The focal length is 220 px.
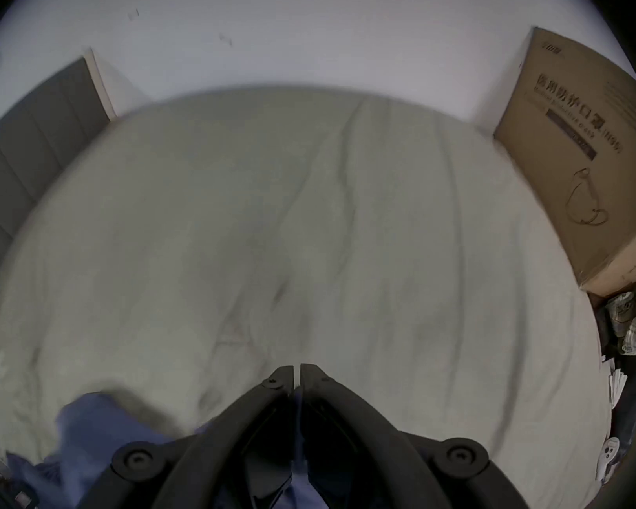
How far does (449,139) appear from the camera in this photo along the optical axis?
1.515 feet

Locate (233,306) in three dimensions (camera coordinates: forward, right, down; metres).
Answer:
(0.195, -0.079, 0.048)

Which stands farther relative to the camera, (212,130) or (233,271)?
(212,130)

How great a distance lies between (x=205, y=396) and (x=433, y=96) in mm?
877

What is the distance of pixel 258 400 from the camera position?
0.070 meters

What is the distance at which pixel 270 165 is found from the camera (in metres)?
0.315

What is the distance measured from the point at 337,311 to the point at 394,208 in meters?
0.162

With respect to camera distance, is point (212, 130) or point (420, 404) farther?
point (212, 130)

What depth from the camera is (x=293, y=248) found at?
0.235 m

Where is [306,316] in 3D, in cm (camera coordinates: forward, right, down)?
(19.6, -1.0, 5.6)

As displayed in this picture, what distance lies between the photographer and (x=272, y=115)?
1.397ft

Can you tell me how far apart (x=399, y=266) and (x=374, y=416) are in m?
0.190

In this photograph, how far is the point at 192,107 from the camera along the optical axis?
48.9cm

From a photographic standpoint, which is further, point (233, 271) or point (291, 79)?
point (291, 79)

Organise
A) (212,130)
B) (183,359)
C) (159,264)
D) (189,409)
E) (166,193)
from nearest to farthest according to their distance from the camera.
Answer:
(189,409), (183,359), (159,264), (166,193), (212,130)

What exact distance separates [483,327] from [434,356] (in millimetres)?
79

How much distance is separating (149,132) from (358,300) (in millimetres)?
626

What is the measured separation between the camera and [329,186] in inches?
11.59

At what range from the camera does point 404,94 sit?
22.11 inches

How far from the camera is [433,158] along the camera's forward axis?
38.0 cm

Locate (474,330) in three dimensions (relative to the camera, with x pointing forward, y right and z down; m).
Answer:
(0.197, 0.173, 0.079)

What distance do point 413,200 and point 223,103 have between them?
55.2 centimetres

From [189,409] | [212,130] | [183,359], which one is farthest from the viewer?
[212,130]
